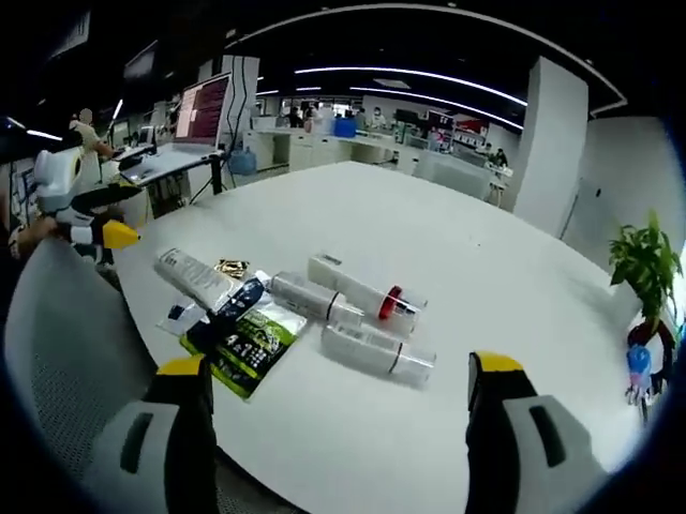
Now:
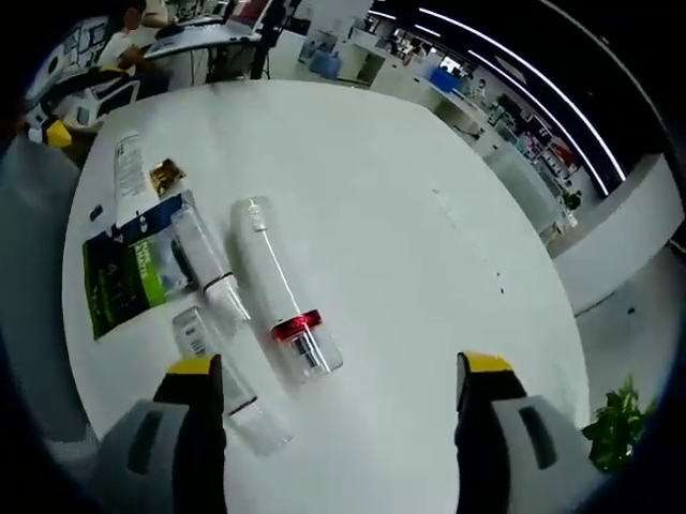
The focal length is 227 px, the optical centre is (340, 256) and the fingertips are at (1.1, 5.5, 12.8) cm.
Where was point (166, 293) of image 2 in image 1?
[294, 333]
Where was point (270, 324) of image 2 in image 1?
[375, 313]
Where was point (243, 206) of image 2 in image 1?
[315, 259]
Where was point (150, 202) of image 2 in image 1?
[235, 287]
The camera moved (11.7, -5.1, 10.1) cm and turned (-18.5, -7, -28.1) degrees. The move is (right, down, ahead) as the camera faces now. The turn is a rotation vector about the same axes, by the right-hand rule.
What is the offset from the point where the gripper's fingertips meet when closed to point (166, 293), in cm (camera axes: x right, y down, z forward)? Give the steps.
Match in image 1: (294, 333)
Lens distortion: too large to triangulate
Depth by eye ≈ 15.0 cm
Right of the camera ≈ -15.0 cm
Down from the camera ≈ 3.2 cm
Offset = (right, down, depth) - fingertips = (-15.0, 3.2, 15.0) - (1.1, 5.5, 12.8) = (-16.1, -2.3, 2.2) cm
Between the fingers? no
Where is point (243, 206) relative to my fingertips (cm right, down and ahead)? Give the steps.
Match in image 1: (315, 259)
Lens distortion: too large to triangulate
Depth by eye ≈ 18.3 cm
Right of the camera ≈ -8.5 cm
Down from the camera ≈ -4.5 cm
Offset = (right, down, depth) - fingertips = (-8.5, -4.5, 18.3) - (1.1, 5.5, 12.8) = (-9.6, -10.0, 5.5) cm
Between the fingers? no
